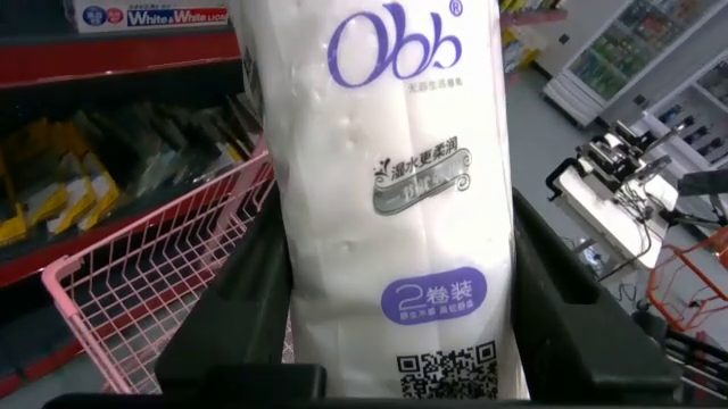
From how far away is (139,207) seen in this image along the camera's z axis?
0.800 m

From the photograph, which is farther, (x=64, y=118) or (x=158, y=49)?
(x=64, y=118)

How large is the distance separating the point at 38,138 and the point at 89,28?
418 millimetres

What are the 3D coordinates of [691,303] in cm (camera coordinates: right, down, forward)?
(240.2, 73.1, 269.4)

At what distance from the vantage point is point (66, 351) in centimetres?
95.9

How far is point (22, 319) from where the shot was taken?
95.5 centimetres

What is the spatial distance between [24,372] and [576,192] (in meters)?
1.879

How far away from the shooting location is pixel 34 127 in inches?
30.14

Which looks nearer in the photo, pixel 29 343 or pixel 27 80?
pixel 27 80

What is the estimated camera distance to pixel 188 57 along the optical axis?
1.885ft

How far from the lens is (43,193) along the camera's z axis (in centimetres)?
71.2

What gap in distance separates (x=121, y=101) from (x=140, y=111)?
0.153 feet

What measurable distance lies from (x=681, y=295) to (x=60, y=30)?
3628 millimetres

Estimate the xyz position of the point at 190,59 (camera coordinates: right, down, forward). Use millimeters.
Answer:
(-259, -221, 577)

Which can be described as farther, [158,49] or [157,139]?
[157,139]

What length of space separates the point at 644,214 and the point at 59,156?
1.880m

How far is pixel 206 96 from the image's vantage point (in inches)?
42.53

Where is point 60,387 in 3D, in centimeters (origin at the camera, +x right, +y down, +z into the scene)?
(-76.8, 47.8, 97.3)

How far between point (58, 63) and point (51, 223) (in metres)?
0.390

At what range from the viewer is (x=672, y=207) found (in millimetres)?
1537

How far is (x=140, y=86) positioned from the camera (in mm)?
914
